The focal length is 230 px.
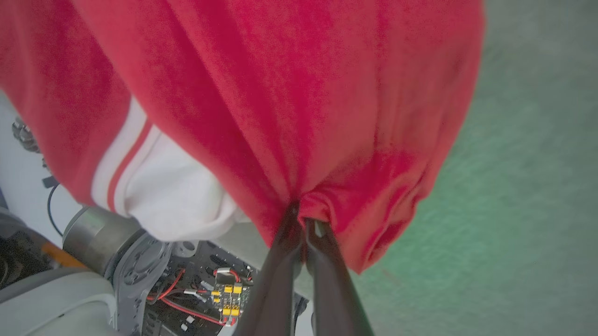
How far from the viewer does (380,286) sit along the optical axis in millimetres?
122

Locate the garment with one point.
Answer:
[281,93]

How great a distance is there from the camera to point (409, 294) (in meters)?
0.117

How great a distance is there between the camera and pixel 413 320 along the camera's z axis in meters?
0.124

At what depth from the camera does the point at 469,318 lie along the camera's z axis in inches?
4.36

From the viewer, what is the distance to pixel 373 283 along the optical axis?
122mm

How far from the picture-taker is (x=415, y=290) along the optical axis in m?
0.115
